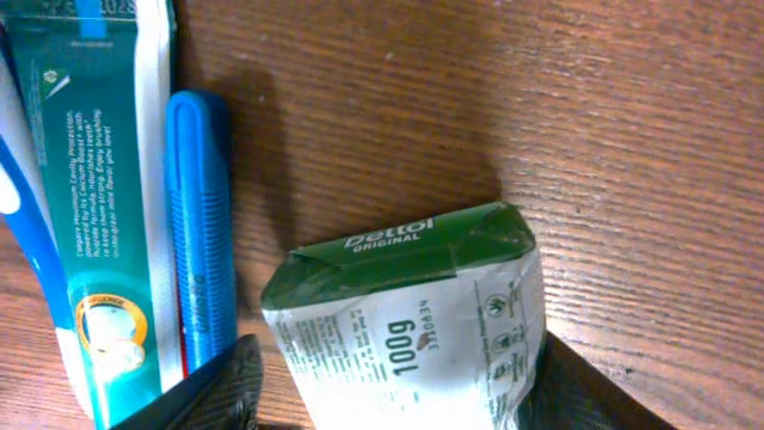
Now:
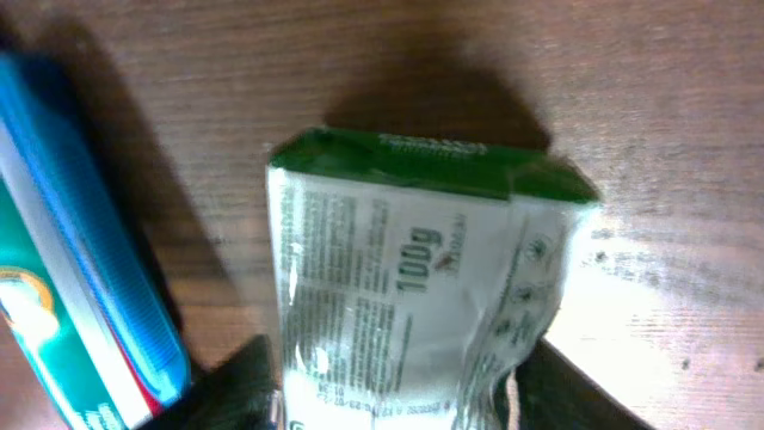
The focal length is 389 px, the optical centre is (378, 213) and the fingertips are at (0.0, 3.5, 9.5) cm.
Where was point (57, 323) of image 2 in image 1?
[142, 358]
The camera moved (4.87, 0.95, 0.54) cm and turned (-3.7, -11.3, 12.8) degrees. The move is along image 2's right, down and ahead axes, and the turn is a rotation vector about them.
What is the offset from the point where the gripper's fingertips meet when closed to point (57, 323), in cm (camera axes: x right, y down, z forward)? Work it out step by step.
Same point in image 1: (142, 358)
Lens distortion: small
Corrected for the turn = (142, 358) rotated by (3.7, 11.3, -12.8) degrees = (270, 355)
Parallax in x = 270 - 57 = 213 px
Pixels from centre = 270 - 378 = -108 px
Depth = (focal length * move right - pixels from centre * move ahead) / parallax = (389 * 4.87 - (-108) * 0.54) / 213 = (1894.43 - (-58.32)) / 213 = 1952.75 / 213 = 9.2 cm
Right of the camera ~ -7.7 cm
Down from the camera ~ 2.6 cm
From the fingertips = (right, down, depth) - fingertips = (-7.7, 2.6, 9.2) - (0.0, 3.5, 9.5) = (-7.7, -0.9, -0.3) cm
Between the fingers? no
